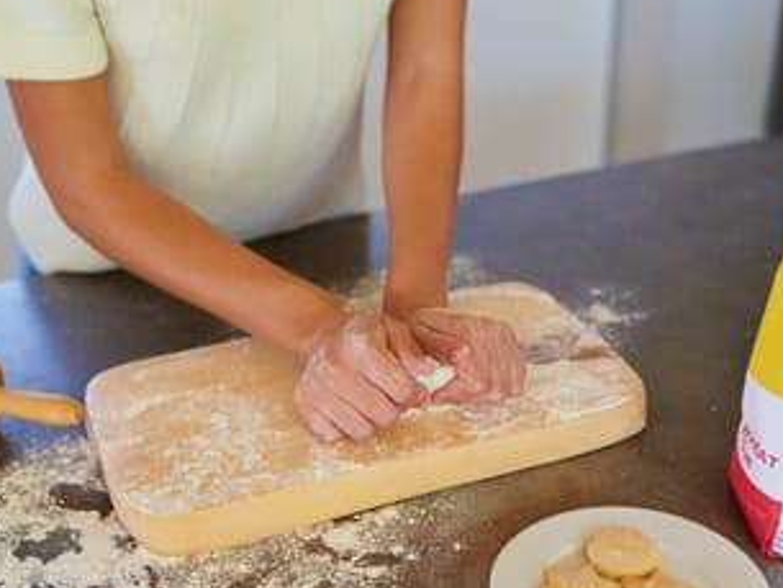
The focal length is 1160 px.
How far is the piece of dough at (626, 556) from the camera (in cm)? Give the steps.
Edge pixels: (583, 553), (661, 553)
Actual span ≈ 5.0 cm
Span in the image = 661 − 583 = 78 px
Depth = focal length × actual span ÷ span in the image = 1160 × 5.0 ÷ 78 = 74.4 cm
